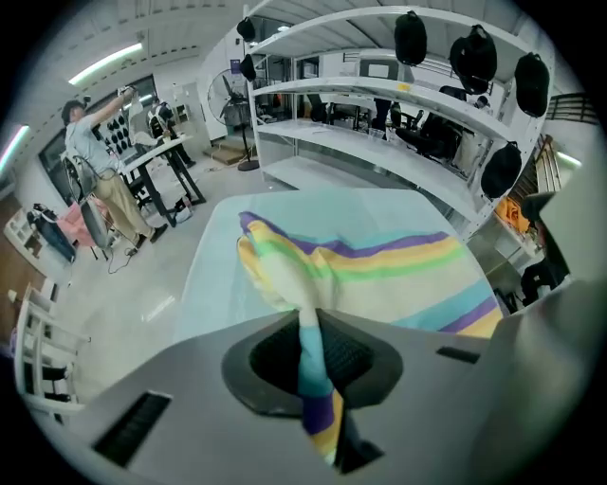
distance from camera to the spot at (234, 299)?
0.186 meters.
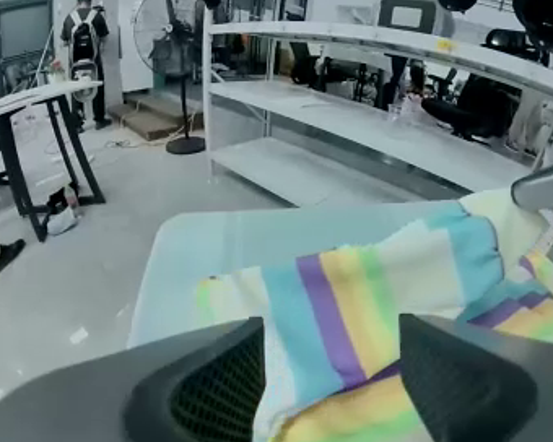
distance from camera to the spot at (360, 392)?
0.180 meters.
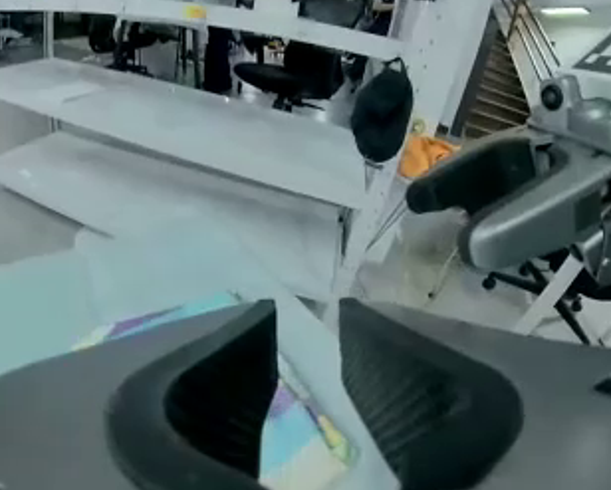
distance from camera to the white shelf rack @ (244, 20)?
0.571 meters.
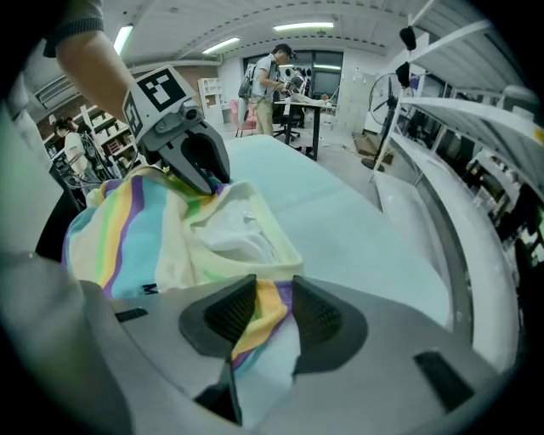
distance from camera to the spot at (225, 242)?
0.132 meters.
